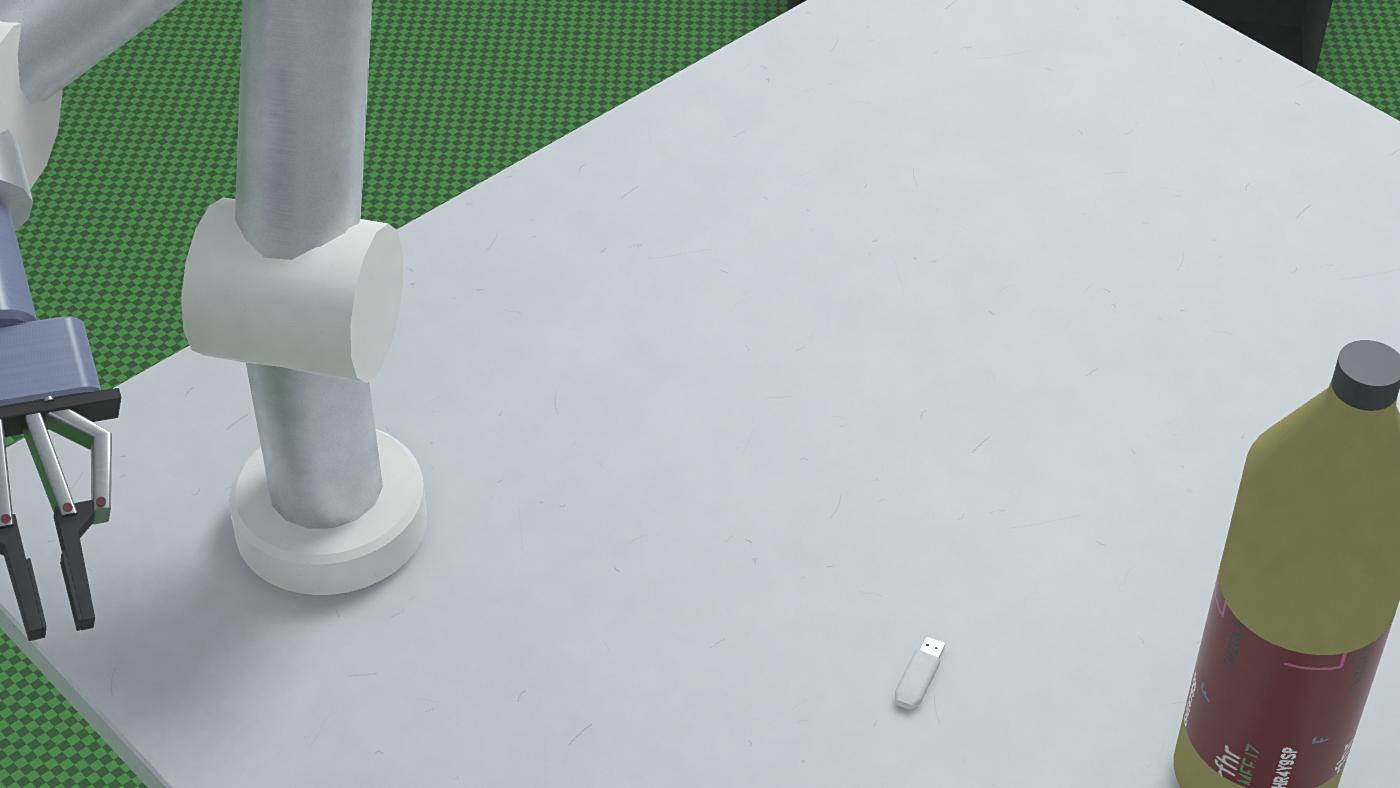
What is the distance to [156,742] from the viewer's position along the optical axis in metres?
1.304

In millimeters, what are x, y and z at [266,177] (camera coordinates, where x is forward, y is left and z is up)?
(1228, 225, 112)

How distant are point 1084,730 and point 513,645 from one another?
1.066 ft

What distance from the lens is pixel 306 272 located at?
48.70 inches

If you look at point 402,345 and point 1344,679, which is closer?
point 1344,679

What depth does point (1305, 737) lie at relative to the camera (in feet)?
3.939

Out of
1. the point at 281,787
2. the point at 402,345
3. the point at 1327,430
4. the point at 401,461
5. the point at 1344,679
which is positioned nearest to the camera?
the point at 1327,430

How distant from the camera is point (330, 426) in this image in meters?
1.314

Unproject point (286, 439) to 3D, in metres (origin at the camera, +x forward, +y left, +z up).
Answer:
(1.319, 0.230, -0.025)

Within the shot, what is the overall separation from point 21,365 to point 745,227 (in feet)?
2.077

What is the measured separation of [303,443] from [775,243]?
1.350 ft

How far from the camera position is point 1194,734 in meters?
1.251

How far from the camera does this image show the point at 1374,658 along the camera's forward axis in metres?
1.176

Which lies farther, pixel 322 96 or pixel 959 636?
pixel 959 636

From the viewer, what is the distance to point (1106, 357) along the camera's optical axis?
59.96 inches

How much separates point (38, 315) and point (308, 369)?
1.769 m

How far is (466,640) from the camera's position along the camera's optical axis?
4.447 feet

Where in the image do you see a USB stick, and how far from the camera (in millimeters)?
(919, 674), 1330 millimeters
